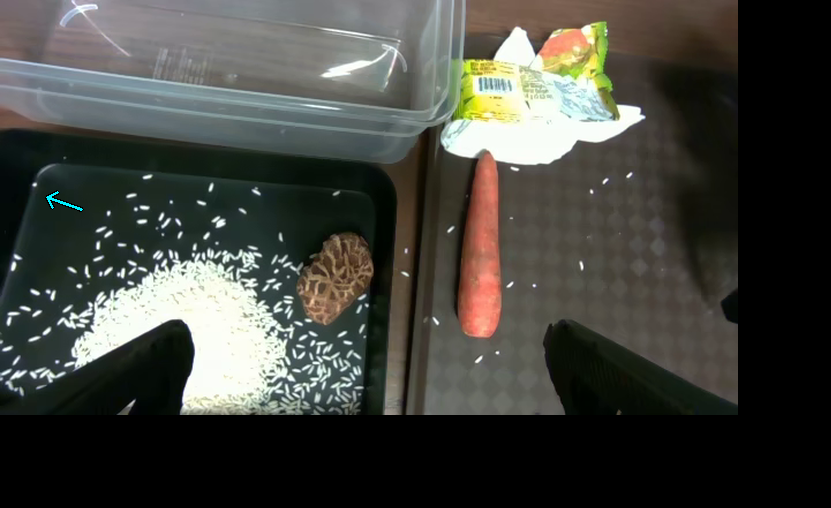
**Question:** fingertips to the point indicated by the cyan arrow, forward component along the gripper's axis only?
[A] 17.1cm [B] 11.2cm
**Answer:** A

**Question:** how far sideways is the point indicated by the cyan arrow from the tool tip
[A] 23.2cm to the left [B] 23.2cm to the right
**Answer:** A

